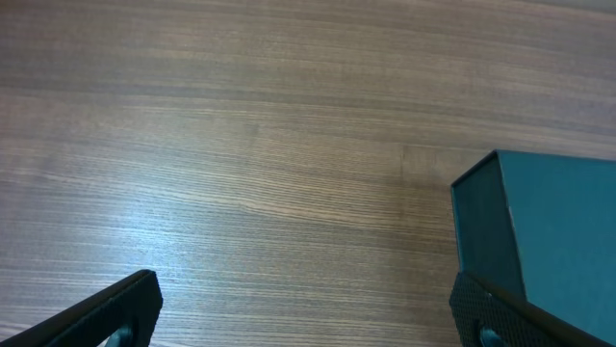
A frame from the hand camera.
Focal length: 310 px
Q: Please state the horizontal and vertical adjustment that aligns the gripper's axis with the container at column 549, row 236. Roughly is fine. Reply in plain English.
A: It's 180 mm to the right and 71 mm down.
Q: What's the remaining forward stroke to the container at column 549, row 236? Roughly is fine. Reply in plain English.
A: 117 mm more.
